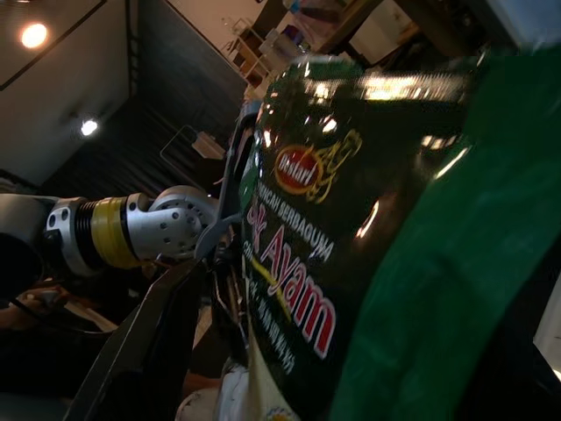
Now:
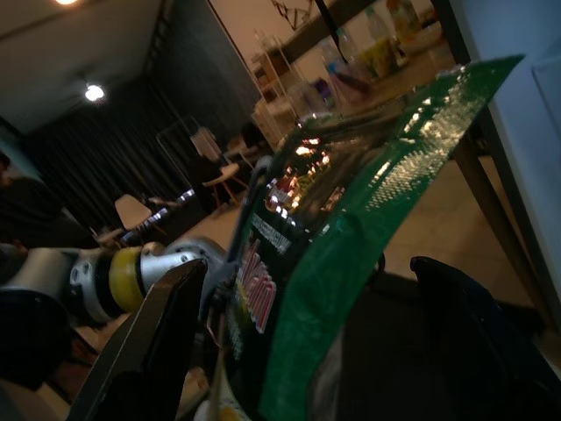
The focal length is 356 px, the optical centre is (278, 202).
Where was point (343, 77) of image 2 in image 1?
[308, 11]
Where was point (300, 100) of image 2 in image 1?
[272, 51]
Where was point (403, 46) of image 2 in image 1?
out of view
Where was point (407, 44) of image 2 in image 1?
out of view
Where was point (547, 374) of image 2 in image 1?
on the gripper
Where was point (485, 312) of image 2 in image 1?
on the gripper
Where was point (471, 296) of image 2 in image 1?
on the gripper
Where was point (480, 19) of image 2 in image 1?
out of view
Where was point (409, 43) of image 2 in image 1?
out of view
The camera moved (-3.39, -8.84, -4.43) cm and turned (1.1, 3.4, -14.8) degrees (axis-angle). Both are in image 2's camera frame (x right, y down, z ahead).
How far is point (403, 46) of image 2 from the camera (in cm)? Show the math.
Same point in image 1: out of view, so can't triangulate
Depth ≈ 99.3 cm
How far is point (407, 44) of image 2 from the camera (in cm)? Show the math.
Same point in image 1: out of view, so can't triangulate
Depth ≈ 99.3 cm
